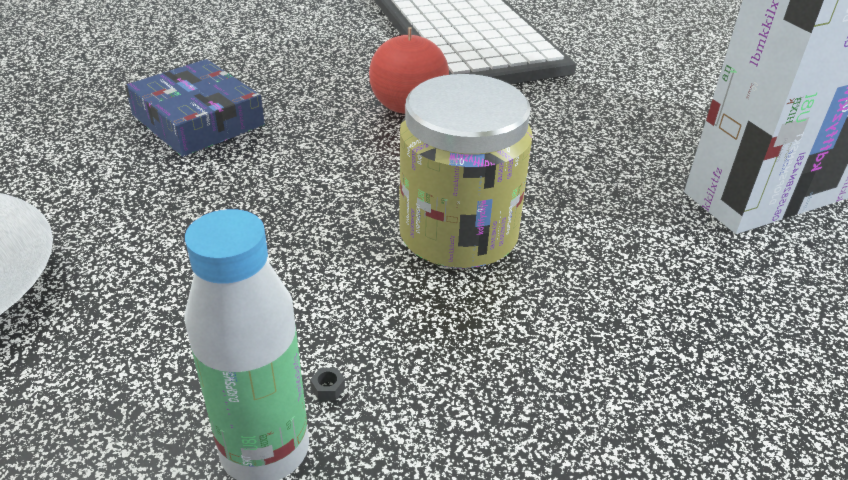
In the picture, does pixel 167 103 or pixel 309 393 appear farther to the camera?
pixel 167 103

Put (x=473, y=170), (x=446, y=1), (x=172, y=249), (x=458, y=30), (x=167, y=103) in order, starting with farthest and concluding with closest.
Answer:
(x=446, y=1)
(x=458, y=30)
(x=167, y=103)
(x=172, y=249)
(x=473, y=170)

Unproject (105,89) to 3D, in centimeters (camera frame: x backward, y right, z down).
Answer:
(-65.3, -28.2, -13.3)

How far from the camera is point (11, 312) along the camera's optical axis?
440mm

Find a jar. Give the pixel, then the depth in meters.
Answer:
(463, 169), 0.425 meters

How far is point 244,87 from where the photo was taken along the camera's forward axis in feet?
1.98

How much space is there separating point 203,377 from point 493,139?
8.06 inches

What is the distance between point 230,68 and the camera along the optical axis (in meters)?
0.69

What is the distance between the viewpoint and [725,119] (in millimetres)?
498

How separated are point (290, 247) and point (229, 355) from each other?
200 mm

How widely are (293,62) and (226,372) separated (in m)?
0.46

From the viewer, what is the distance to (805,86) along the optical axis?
44.9cm

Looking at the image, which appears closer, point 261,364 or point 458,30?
point 261,364

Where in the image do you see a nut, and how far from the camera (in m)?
(330,390), 0.390 m

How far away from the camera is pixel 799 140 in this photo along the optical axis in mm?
480

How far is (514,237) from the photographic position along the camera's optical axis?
1.582 feet

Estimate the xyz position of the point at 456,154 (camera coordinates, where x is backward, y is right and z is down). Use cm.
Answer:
(-42.5, 1.9, -4.9)

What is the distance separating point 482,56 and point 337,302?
0.33 meters

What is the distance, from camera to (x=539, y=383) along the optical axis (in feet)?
1.34
